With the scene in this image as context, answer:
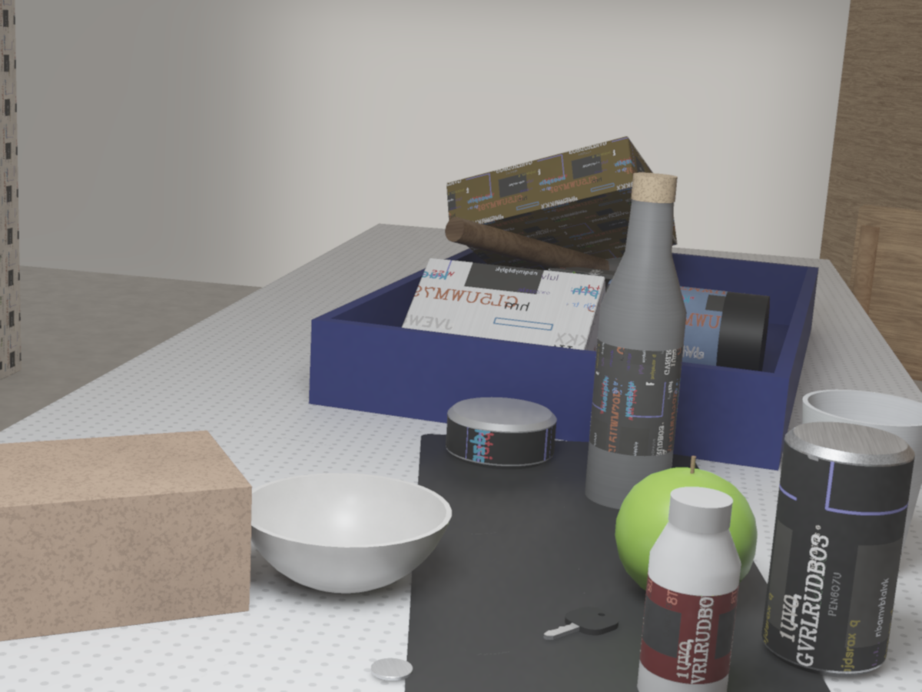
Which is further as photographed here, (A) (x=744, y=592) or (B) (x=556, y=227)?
(B) (x=556, y=227)

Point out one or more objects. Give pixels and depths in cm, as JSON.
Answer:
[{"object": "coin", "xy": [391, 669], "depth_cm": 66.6}, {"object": "bottle", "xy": [691, 597], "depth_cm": 63.1}]

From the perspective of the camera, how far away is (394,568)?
28.99 inches

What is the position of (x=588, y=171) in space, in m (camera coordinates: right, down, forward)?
(0.129, -0.178, 1.341)

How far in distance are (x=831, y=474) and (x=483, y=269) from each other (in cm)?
58.0

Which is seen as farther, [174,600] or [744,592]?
[744,592]

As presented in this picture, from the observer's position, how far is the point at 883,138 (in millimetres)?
5249

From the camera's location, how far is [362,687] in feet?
2.15

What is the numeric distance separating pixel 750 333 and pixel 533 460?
34.5 centimetres

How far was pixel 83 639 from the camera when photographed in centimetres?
68.6

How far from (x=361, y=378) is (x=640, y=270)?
319 millimetres

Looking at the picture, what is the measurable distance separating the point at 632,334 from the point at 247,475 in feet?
0.97

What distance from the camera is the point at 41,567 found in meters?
0.68

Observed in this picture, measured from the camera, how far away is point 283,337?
1.39m

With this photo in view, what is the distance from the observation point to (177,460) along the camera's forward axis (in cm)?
74.6

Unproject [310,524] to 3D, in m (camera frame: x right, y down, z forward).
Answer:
(-0.093, 0.111, 0.818)

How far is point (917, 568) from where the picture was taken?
0.85 meters

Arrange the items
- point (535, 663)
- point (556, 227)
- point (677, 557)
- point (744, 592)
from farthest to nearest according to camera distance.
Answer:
point (556, 227) > point (744, 592) > point (535, 663) > point (677, 557)
